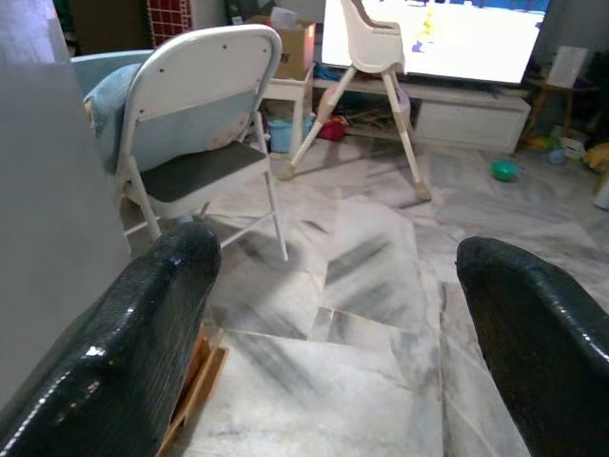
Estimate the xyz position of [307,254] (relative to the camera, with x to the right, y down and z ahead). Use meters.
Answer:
(0.013, 0.101, 1.337)

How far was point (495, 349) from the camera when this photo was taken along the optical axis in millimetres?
86

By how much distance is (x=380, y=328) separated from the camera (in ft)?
3.554

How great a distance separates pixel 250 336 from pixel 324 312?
0.222 meters

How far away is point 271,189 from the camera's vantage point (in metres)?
1.175

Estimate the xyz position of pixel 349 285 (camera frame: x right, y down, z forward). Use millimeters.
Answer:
(144, 189, 1222)

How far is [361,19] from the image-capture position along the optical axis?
1467mm

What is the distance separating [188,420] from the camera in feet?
2.791

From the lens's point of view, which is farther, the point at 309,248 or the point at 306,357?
the point at 309,248

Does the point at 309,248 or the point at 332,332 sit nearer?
the point at 332,332

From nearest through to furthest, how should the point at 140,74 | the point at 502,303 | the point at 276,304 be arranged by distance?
1. the point at 502,303
2. the point at 140,74
3. the point at 276,304

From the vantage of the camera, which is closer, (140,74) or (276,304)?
(140,74)

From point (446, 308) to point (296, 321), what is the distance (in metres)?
0.455

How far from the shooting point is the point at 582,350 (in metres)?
0.062

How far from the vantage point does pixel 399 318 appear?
3.663ft

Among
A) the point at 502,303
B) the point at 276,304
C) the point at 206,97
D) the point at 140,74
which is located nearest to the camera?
the point at 502,303

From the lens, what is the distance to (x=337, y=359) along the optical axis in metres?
0.995

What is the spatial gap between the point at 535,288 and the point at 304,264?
4.038 ft

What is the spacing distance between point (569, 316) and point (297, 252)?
127.9 cm

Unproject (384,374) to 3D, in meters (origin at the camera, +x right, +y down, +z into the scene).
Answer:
(0.203, 0.373, 0.966)

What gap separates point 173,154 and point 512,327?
976 millimetres

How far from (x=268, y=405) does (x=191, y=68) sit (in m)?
0.753

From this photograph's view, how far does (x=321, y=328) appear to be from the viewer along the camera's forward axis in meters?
1.074
